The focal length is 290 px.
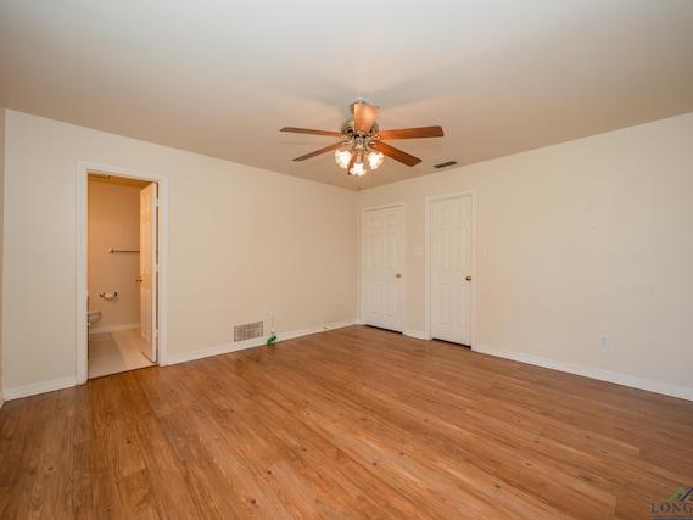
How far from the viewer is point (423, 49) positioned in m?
1.80

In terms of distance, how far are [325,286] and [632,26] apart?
4295 millimetres

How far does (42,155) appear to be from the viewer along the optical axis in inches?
106

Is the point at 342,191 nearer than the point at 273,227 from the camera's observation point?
No

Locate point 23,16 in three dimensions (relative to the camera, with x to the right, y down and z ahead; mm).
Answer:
(-1722, -1301, 1551)

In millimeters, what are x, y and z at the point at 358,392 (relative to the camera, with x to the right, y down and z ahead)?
(114, 1243, 2748)

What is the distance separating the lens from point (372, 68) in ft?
6.47

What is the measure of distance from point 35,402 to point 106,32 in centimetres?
297

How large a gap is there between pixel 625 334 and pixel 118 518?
13.8 ft

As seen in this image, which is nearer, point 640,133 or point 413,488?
point 413,488

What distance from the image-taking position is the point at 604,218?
304 cm

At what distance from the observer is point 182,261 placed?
11.4ft

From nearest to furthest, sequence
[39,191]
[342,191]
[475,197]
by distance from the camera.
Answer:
1. [39,191]
2. [475,197]
3. [342,191]

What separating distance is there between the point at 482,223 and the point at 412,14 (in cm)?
289

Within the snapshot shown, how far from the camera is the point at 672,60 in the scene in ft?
6.25

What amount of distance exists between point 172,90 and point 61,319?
93.9 inches

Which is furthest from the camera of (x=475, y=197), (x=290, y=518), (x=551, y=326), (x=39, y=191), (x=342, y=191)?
(x=342, y=191)

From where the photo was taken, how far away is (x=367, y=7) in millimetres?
1518

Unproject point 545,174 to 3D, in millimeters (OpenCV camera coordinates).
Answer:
(2292, -986, 3395)

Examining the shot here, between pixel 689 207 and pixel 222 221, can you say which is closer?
pixel 689 207

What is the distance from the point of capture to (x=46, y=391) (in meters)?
2.69

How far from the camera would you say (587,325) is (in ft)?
10.3

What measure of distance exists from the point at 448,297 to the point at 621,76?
295 centimetres
